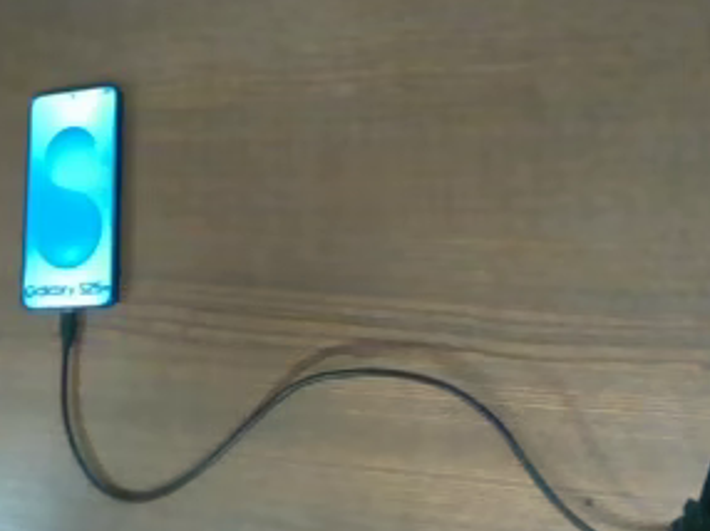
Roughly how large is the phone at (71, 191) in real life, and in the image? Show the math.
Physical size ~ 15.7 cm
Opposite edges: (69, 309), (74, 91)
Size in pixels = sqrt((74 - 69)**2 + (309 - 91)**2) = 218 px
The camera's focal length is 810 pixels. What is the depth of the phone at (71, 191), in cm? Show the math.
Depth = focal length * physical size / size in pixels = 810 * 15.7 / 218 = 58.3 cm
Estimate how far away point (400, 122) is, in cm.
52.2
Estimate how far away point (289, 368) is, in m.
0.51
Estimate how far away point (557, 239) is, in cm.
48.1
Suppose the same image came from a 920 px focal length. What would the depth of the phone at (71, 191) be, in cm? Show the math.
Depth = focal length * physical size / size in pixels = 920 * 15.7 / 218 = 66.3 cm
